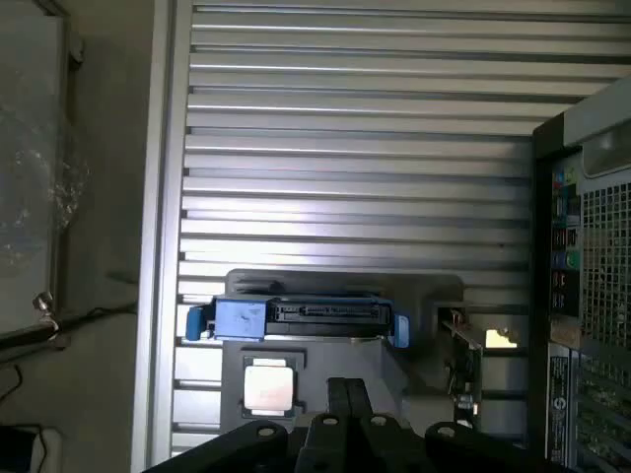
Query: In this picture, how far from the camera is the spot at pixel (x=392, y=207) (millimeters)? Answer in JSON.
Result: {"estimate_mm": 364}
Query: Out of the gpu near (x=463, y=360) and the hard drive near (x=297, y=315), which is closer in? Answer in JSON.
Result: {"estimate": "hard drive"}
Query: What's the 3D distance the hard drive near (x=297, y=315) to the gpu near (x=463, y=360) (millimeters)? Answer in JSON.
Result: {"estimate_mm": 163}
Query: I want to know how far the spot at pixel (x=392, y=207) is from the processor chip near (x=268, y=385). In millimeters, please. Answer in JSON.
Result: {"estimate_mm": 196}
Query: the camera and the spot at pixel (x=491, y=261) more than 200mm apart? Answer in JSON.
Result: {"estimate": true}
